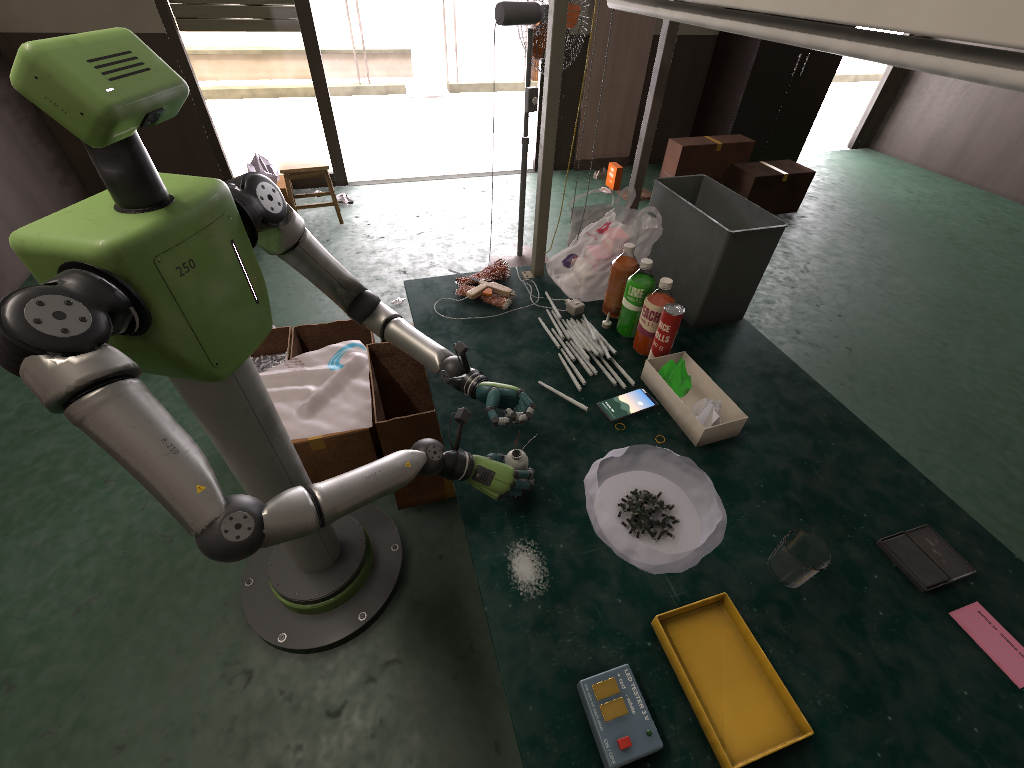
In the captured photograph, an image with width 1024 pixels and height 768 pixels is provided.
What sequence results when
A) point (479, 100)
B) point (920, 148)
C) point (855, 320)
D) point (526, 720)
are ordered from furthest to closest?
point (479, 100) > point (920, 148) > point (855, 320) > point (526, 720)

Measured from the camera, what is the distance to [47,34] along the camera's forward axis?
3.08m

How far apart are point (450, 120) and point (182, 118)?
3.40 metres

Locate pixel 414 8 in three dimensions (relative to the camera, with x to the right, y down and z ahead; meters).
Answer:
(-2.247, -8.652, 10.330)

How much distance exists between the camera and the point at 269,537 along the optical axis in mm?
654

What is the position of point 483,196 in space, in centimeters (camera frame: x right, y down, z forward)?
(-26.7, -175.4, 419.4)

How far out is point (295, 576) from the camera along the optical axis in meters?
1.46

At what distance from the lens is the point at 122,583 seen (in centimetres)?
156.5

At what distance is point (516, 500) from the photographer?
100.0 centimetres

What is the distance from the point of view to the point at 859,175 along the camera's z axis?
16.345 feet

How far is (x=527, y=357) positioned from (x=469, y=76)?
355.13 inches

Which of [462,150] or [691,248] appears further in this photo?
[462,150]

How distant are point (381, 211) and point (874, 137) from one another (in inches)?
244.61

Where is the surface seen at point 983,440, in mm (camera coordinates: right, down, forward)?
(2294, 275, 2182)

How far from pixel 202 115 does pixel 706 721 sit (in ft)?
15.92

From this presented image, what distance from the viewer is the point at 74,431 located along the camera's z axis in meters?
2.04

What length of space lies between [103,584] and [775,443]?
7.231 ft

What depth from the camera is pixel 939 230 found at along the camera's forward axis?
3972 mm

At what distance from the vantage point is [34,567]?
1.59m

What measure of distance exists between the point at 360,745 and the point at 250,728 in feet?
1.06

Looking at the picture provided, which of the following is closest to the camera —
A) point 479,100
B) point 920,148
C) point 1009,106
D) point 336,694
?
point 336,694

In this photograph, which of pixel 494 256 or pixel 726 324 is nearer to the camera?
pixel 726 324
